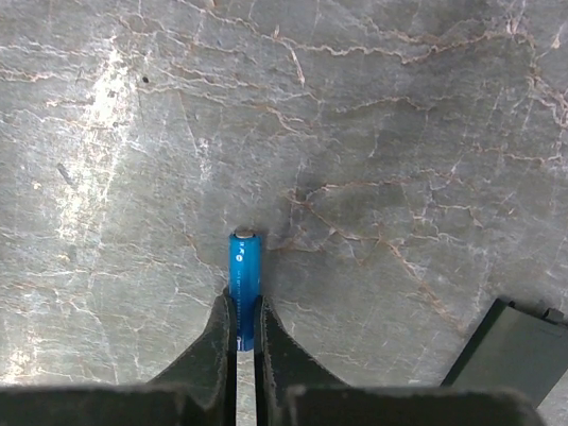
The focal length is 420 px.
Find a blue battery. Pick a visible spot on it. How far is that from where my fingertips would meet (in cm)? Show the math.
Where the fingertips would meet: pixel (245, 306), depth ≈ 14.9 cm
Blue battery: pixel (245, 243), depth ≈ 13.6 cm
Forward = object depth - fingertip depth = 13.6 - 14.9 = -1.3 cm
Right of the fingertips ≈ 0.0 cm
Down from the fingertips ≈ -2.2 cm
Total distance = sqrt(forward^2 + right^2 + down^2) = sqrt((-1.3)^2 + 0.0^2 + (-2.2)^2) = 2.6 cm
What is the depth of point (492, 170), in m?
0.134
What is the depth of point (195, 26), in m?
0.120
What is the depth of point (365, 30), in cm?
12.0
